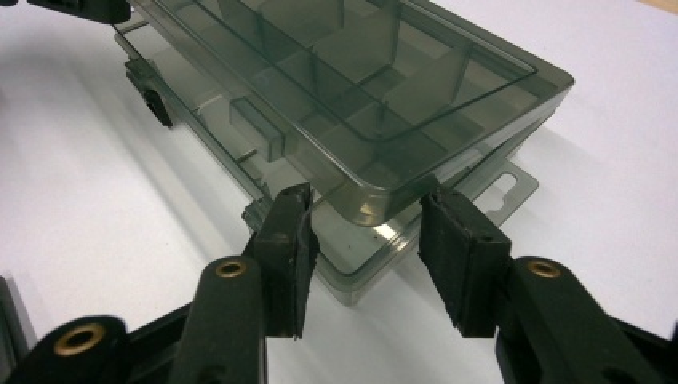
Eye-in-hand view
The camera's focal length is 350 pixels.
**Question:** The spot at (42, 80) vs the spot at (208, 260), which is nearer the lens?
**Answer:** The spot at (208, 260).

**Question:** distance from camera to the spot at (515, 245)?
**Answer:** 16 centimetres.

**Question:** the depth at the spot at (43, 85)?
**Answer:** 22 centimetres.

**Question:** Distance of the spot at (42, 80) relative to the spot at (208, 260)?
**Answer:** 18 centimetres.

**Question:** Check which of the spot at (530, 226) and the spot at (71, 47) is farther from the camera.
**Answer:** The spot at (71, 47).

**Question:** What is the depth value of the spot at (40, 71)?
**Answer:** 23 centimetres.

